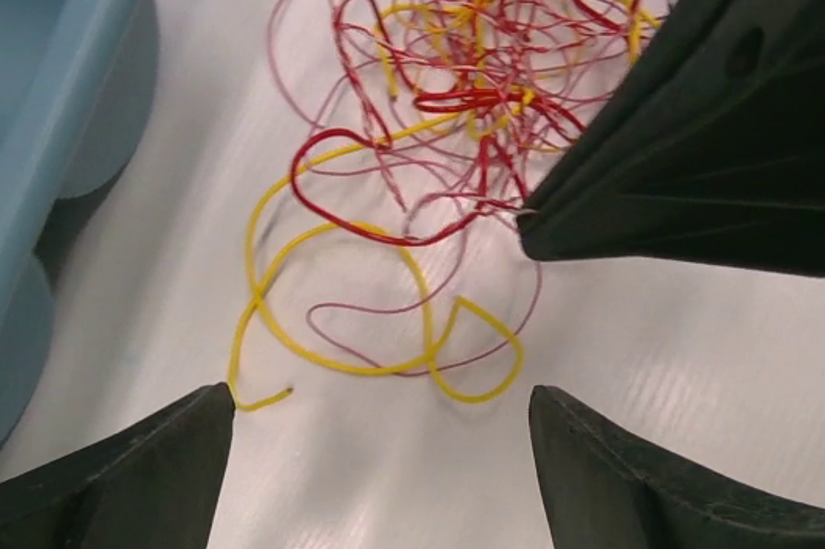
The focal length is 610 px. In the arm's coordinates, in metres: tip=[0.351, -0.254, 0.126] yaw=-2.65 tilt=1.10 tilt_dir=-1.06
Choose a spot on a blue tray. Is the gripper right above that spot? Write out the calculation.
Blue tray: at (13, 31)
Spot straight below the gripper: (404, 423)
Gap right in the image ≈ -0.172 m
Gap up in the image ≈ 0.174 m
Image right, in the arm's axes = (cos(yaw), sin(yaw)) = (cos(-2.65), sin(-2.65)) = (-0.882, -0.472)
Image up, in the arm's axes = (-sin(yaw), cos(yaw)) = (0.472, -0.882)
Move = gap right × image right + gap up × image up = -0.172 × (-0.882, -0.472) + 0.174 × (0.472, -0.882) = (0.234, -0.072) m
Goal = tip + move = (0.351, -0.254) + (0.234, -0.072) = (0.585, -0.326) m
Length of the move = √(0.234² + (-0.072)²) = 0.245 m
Lined up (within 0.02 m)? 0.245 ≥ 0.02, so no
